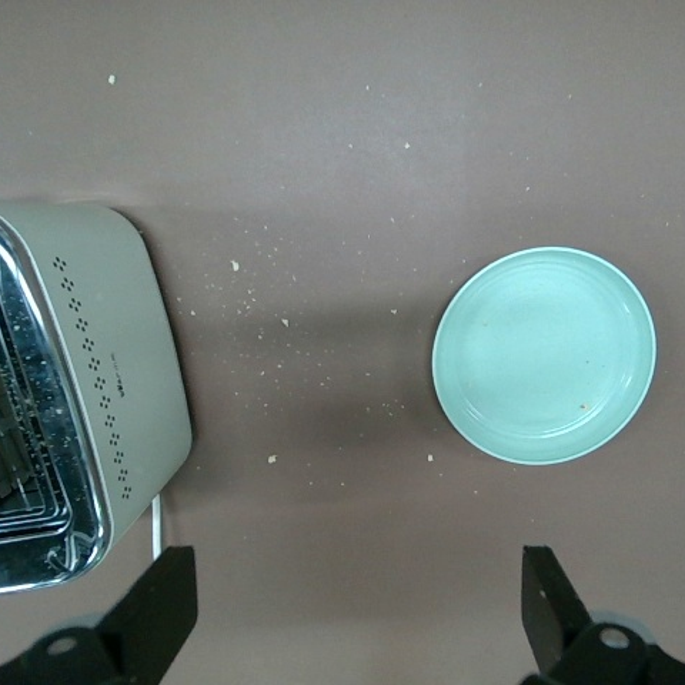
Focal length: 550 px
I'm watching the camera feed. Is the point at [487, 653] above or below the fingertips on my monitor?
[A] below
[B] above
[A]

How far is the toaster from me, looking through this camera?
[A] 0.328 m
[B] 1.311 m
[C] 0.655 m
[A]

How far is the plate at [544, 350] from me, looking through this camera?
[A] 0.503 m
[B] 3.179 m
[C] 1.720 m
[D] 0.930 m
[A]

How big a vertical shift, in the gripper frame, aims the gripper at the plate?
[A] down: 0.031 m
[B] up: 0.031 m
[B]

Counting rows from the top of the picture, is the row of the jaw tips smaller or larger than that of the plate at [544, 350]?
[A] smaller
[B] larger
[B]

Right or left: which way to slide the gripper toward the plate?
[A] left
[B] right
[B]

